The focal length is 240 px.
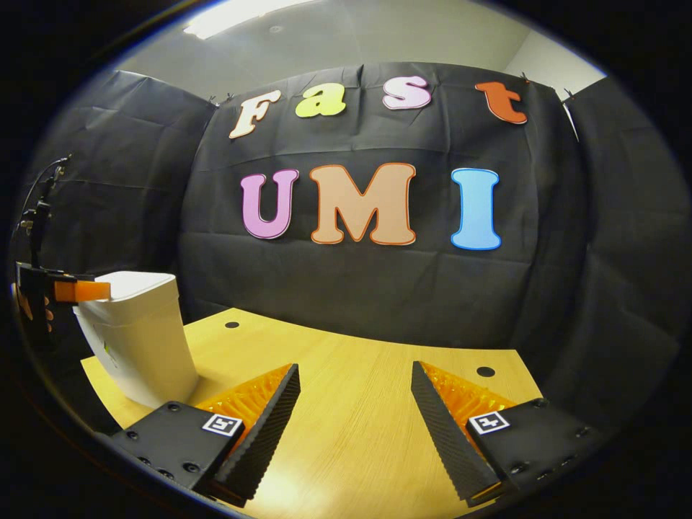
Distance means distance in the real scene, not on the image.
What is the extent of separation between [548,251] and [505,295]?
9.10 inches

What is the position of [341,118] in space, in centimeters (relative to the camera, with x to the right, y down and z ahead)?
(-1.8, -63.9, 79.3)

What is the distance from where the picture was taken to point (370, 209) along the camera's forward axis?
2.502 ft

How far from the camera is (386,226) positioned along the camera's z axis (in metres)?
0.749

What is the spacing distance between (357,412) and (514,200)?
799 millimetres

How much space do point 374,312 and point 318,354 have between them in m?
0.263

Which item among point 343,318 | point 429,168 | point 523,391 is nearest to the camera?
point 523,391

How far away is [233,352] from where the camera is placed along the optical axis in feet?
1.846

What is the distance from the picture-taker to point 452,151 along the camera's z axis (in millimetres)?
667

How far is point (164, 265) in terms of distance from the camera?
0.978m

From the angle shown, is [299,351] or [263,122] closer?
[299,351]

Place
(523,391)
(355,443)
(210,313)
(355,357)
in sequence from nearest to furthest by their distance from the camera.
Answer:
(355,443) < (523,391) < (355,357) < (210,313)

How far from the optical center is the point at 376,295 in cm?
77.1

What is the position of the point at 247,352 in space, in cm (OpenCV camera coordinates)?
(-27.5, 28.6, 57.0)

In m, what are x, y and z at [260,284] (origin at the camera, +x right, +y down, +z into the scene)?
(-0.348, 0.109, 0.924)

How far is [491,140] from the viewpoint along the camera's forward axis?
2.027 ft

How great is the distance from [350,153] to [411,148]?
0.215 metres

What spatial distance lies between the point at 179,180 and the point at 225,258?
0.592 metres

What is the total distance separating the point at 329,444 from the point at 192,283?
3.755 ft

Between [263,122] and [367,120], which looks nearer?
[367,120]

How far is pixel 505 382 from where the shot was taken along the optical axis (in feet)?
1.367

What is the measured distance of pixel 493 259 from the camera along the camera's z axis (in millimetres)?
642
